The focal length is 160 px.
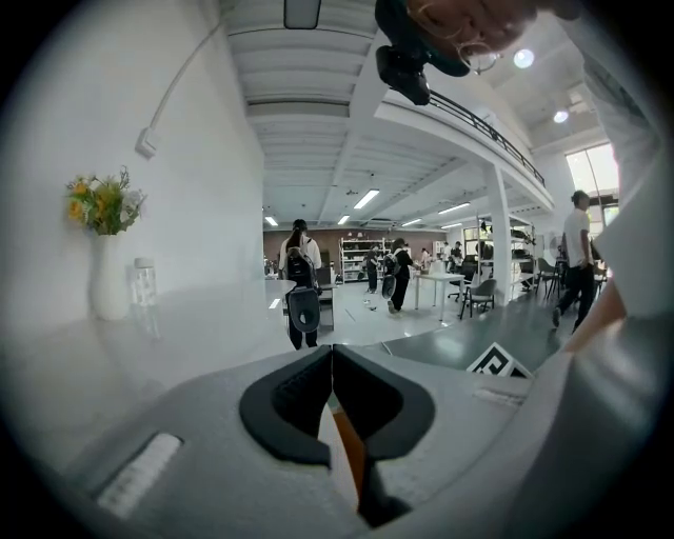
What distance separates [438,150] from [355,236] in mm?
3174

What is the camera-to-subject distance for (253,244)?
1825 millimetres

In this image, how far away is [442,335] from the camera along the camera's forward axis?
5.133 feet

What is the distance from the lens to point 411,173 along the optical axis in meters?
2.97

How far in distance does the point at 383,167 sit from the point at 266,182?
8.297ft

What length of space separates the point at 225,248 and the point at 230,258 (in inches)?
3.99

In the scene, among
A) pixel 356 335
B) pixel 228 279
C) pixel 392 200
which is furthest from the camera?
pixel 392 200

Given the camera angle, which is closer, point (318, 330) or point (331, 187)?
point (318, 330)

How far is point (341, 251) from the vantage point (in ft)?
15.12

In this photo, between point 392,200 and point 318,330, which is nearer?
point 318,330

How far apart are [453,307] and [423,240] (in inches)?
95.87

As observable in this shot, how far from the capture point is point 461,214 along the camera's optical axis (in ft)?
13.49

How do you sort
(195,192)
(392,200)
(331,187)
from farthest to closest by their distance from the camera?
(392,200) → (331,187) → (195,192)

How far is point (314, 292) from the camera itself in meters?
1.70

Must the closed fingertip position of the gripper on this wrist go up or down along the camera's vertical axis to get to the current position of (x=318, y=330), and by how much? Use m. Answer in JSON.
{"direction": "down", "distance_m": 1.013}

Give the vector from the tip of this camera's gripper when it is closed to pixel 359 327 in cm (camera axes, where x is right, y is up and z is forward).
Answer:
(42.3, -98.0, 245.2)

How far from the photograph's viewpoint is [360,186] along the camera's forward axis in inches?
146.12

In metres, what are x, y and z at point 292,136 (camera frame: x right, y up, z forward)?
(-0.597, 1.873, 1.863)

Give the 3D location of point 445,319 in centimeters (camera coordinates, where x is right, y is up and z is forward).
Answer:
(205.8, -97.2, 249.6)

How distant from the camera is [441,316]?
2.52 m

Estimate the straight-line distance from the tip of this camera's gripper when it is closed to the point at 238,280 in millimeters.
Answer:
1516

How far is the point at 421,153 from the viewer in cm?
223.9

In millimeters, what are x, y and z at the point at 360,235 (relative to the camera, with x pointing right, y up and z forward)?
(798, 947, 4674)

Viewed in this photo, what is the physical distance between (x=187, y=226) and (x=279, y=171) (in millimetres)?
2707

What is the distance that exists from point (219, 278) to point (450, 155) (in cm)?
378.6

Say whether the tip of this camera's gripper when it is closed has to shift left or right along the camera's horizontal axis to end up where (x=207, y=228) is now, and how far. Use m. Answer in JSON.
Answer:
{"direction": "left", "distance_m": 0.823}

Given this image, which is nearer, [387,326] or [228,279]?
[228,279]
